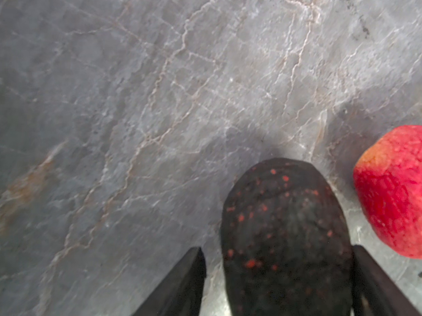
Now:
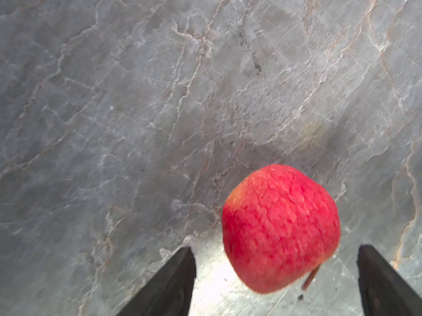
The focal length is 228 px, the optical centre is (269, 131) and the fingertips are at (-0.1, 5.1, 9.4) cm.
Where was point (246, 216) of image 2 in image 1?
[404, 172]
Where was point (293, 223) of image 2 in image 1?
out of view
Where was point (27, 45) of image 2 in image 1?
[156, 23]
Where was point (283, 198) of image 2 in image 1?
out of view
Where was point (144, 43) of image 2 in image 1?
[257, 13]
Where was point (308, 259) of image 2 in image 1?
out of view
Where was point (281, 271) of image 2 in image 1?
out of view
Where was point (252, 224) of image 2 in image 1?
[415, 180]
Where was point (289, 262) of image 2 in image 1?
out of view
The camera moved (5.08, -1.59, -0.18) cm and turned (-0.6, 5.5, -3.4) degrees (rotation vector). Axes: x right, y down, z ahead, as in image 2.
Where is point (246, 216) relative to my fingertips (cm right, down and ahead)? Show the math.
Match in image 1: (404, 172)
Lens distortion: small
Corrected for the turn = (404, 172) rotated by (0.6, -5.5, 3.4) degrees = (373, 174)
Disparity in x = 373 − 246 = 127 px
Pixels from centre = 373 − 269 = 104 px
Depth = (focal length × move right − pixels from centre × move ahead) ÷ disparity = (228 × 5.08 − 104 × (-0.18)) ÷ 127 = (1158.24 − (-18.72)) ÷ 127 = 1176.96 ÷ 127 = 9.3 cm
Right of the camera ≈ -0.9 cm
Down from the camera ≈ 3.2 cm
From the fingertips = (right, down, depth) − fingertips = (-0.9, 3.2, 9.3) − (-0.1, 5.1, 9.4) = (-0.8, -1.9, -0.1) cm
Is that point where the fingertips would close? maybe
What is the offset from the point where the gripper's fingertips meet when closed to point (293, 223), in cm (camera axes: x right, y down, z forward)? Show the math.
Match in image 1: out of view, so can't triangulate
Estimated depth ≈ 8.7 cm
Right of the camera ≈ 0.9 cm
Down from the camera ≈ 3.3 cm
From the fingertips = (right, down, depth) − fingertips = (0.9, 3.3, 8.7) − (-0.1, 5.1, 9.4) = (1.0, -1.8, -0.7) cm
Is that point where the fingertips would close? no
